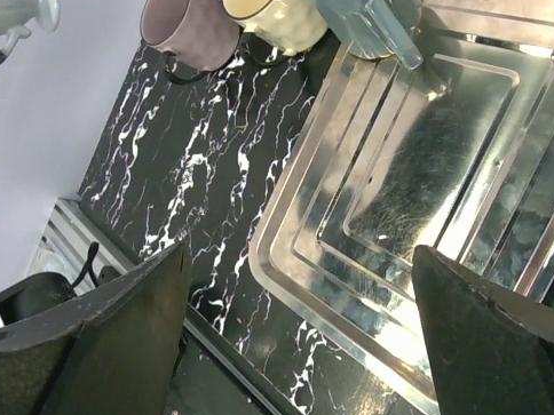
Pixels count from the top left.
Query: From where this photo was taken, how far away is the spot at pixel x=2, y=45 (cm)?
Result: 40.1 cm
Query: Any idea how far the spot at pixel x=529, y=234 is from the spot at pixel x=253, y=174 (cm)?
Result: 28.3 cm
Query: what depth is the spot at pixel x=519, y=270 at
Use cm.
Result: 31.1 cm
Query: Quick one: depth of the spot at pixel x=137, y=166 (cm)?
Result: 64.1 cm
